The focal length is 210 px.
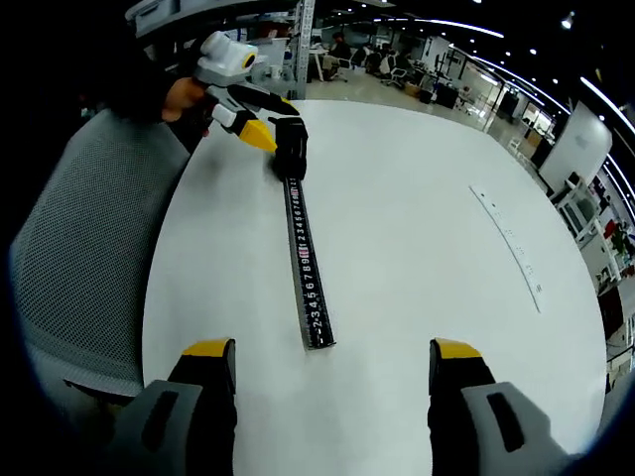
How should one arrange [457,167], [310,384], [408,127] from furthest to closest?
[408,127], [457,167], [310,384]

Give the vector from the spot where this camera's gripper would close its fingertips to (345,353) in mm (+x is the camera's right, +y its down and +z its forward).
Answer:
(16, 45, 58)

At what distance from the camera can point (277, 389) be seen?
157 millimetres

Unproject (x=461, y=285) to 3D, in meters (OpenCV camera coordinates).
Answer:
(0.183, 0.056, 0.236)

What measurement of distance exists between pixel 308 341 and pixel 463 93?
598.0 cm

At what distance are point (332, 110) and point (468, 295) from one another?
55.2cm

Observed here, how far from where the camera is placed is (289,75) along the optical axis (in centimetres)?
89.3

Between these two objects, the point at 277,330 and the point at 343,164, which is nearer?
the point at 277,330

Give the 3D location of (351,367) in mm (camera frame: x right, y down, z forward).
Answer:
(25, 119, 175)

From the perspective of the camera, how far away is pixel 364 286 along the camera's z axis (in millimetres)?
225

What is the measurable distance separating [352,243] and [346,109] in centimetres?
47.9

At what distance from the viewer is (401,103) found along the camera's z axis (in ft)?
9.36

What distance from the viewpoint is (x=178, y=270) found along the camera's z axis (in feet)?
0.69

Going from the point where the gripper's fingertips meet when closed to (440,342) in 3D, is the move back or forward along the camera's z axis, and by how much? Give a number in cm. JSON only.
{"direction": "back", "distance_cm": 3.4}

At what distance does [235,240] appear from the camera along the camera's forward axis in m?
0.24

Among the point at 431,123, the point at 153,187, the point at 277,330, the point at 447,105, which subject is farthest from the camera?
the point at 447,105

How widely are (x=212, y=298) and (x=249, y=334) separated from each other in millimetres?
57

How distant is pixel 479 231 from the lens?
0.30m

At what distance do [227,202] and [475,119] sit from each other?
561.7 cm

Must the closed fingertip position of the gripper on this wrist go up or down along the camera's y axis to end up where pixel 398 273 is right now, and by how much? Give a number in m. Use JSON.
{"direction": "up", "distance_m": 0.026}

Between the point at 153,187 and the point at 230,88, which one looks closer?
the point at 230,88

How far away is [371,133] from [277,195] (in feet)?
0.99

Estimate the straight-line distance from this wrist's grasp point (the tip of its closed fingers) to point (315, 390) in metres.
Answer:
0.08

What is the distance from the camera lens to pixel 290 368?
0.17 meters

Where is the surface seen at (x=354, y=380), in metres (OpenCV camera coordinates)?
(0.028, 0.130, 0.168)

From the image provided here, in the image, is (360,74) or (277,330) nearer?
(277,330)

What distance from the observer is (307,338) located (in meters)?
0.19
